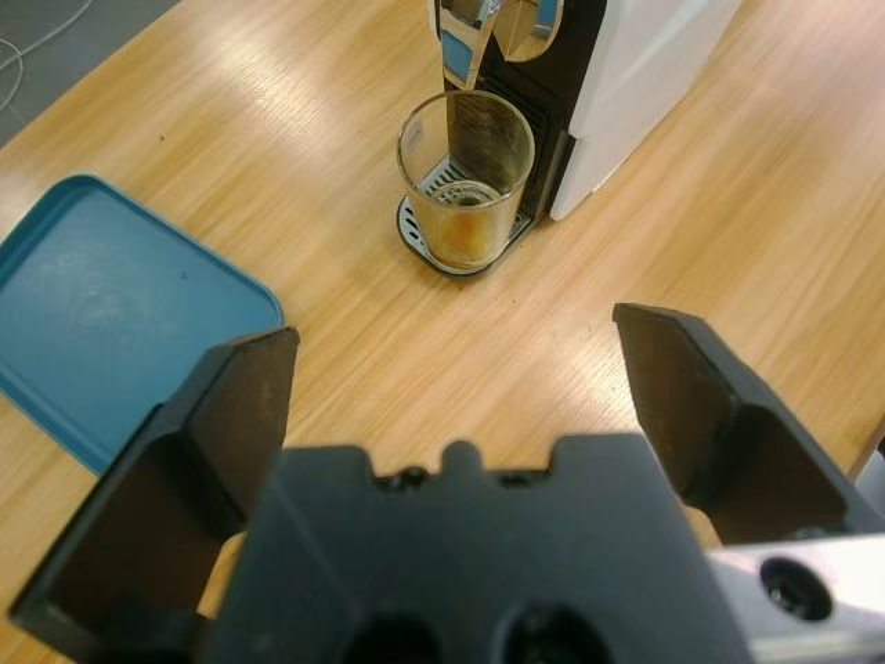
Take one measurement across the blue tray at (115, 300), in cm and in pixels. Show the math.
Real size ≈ 17.4 cm
Opposite edges: (24, 411), (184, 236)
Size in the image = √((184 − 24)² + (411 − 236)²) = 237 px
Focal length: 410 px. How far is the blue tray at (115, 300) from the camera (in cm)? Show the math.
Depth = focal length × real size / size in the image = 410 × 17.4 / 237 = 30.1 cm
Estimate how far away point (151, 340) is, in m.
0.31
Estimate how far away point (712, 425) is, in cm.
7.6
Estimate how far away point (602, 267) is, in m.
0.32
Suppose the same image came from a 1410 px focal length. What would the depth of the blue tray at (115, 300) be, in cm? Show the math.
Depth = focal length × real size / size in the image = 1410 × 17.4 / 237 = 103.5 cm
